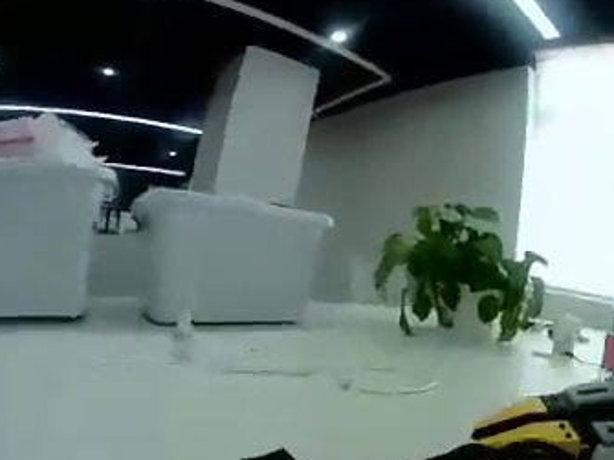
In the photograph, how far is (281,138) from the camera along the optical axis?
10.378 ft

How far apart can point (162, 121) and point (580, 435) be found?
550.4 centimetres

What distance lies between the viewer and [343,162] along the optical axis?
4041 millimetres

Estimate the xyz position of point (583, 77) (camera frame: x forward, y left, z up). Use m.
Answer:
(2.024, -1.775, 1.183)

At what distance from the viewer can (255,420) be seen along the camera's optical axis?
1.005 feet

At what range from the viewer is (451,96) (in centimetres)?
298.2

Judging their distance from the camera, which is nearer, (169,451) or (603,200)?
(169,451)

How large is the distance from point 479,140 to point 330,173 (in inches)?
71.91

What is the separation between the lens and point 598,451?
13.3cm

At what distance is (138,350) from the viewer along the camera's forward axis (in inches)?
19.12

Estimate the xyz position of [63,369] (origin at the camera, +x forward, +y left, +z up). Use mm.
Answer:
(368, 295, -138)

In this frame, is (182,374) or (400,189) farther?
(400,189)

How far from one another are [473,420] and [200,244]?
21.58 inches

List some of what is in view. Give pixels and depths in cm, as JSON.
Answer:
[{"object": "leafy green potted plant", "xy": [459, 264], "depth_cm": 78.7}]

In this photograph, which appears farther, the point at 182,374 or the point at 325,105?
the point at 325,105

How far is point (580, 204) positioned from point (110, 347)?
8.064 ft

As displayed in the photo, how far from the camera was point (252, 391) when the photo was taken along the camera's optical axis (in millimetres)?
382

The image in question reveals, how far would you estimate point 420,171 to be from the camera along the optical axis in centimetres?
311.9
